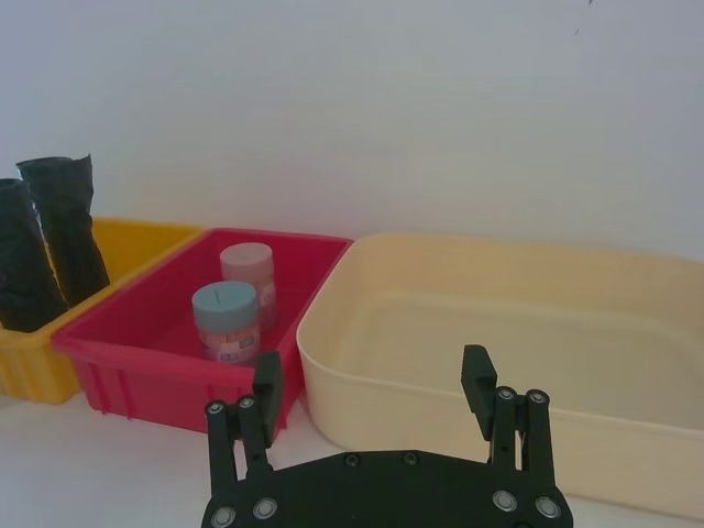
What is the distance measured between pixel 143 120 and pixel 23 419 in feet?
1.297

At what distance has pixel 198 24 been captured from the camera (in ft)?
1.623

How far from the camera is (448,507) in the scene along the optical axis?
0.100m

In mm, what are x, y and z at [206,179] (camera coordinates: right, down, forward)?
(-204, -116, 594)

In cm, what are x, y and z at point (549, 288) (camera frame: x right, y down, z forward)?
(21.0, 2.7, 46.3)

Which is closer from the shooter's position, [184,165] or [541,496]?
[541,496]

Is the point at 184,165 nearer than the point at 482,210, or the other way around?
the point at 482,210

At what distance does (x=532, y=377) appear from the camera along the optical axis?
37.4 cm

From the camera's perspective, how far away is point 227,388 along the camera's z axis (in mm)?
289

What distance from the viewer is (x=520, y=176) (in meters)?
0.464

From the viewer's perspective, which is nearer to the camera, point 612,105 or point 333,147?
point 612,105

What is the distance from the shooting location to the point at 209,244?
0.496 metres

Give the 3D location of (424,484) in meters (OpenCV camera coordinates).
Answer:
(0.017, 0.054, 0.106)

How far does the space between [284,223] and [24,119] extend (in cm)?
42.4

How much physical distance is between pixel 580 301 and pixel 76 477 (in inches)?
18.55

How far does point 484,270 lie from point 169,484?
355 millimetres

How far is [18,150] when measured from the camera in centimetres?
66.0

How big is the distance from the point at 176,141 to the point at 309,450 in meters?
0.453

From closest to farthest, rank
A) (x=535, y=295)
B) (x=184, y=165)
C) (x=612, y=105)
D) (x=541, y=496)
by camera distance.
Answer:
(x=541, y=496) < (x=612, y=105) < (x=535, y=295) < (x=184, y=165)

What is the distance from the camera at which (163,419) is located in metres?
0.328

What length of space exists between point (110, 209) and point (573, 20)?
0.650m

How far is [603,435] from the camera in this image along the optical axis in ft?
0.781

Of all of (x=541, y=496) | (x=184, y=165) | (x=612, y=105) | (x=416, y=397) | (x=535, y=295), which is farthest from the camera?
(x=184, y=165)
